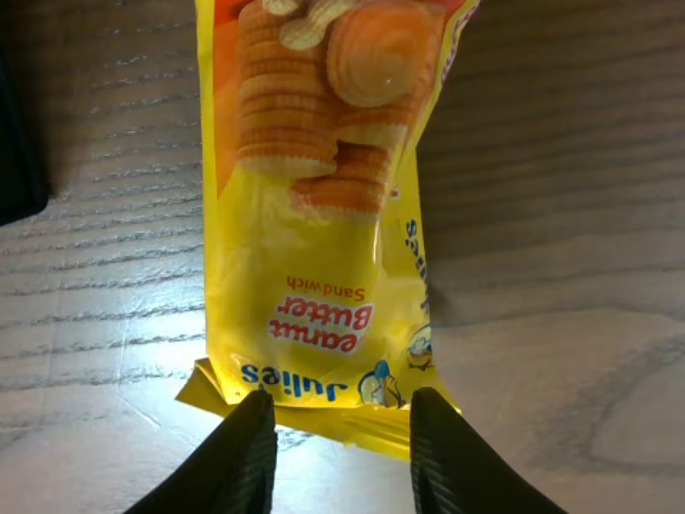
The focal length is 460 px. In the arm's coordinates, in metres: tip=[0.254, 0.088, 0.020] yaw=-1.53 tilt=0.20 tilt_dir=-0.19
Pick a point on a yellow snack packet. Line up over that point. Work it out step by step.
Yellow snack packet: pixel (323, 70)
Where the gripper would land: (335, 412)
Gap right in the image ≈ -0.002 m
Gap up in the image ≈ 0.068 m
Image right, in the arm's axes = (cos(yaw), sin(yaw)) = (cos(-1.53), sin(-1.53)) = (0.041, -0.999)
Image up, in the arm's axes = (-sin(yaw), cos(yaw)) = (0.999, 0.041)
Move = gap right * image right + gap up * image up = -0.002 * (0.041, -0.999) + 0.068 * (0.999, 0.041) = (0.068, 0.005) m
New position = tip + move = (0.254, 0.088) + (0.068, 0.005) = (0.322, 0.093) m
Distance to move = sqrt(0.068^2 + 0.005^2) = 0.068 m
Already lined up (within 0.02 m)? 0.068 >= 0.02, so no
